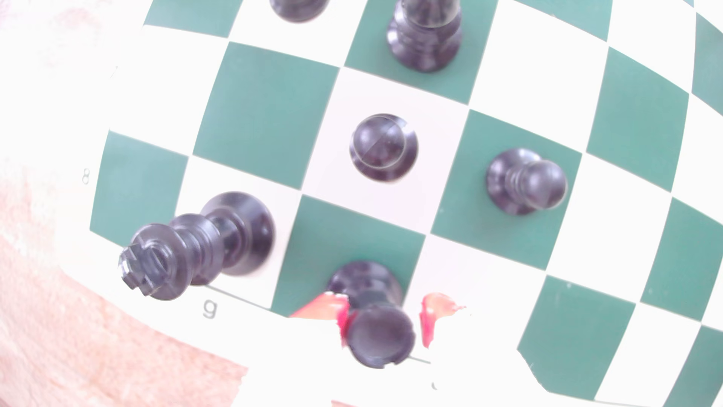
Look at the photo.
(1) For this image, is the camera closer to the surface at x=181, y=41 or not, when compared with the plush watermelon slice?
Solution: I can't answer that: there isn't a plush watermelon slice in the photo.
(2) Point to the black king, then give the depth in inches.
Solution: x=196, y=250, 3.5 in
(3) How far off is the surface at x=610, y=265 from whoever took this picture?
Solution: 4.9 in
